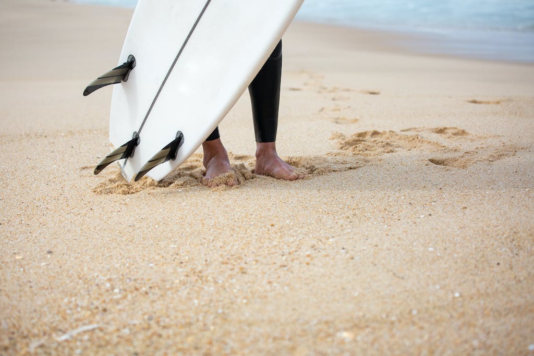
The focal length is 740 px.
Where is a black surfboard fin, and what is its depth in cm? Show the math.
Position in the image: (112, 76)
Edge pixels: (83, 94), (135, 62)
Size in pixels = √((135 - 83)² + (94 - 62)²) = 61 px
True size ≈ 19.0 cm
Depth = focal length × true size / size in pixels = 740 × 19.0 / 61 = 230.5 cm
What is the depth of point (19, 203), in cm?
221.4
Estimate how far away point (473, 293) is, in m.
1.716
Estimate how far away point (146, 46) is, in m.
2.282
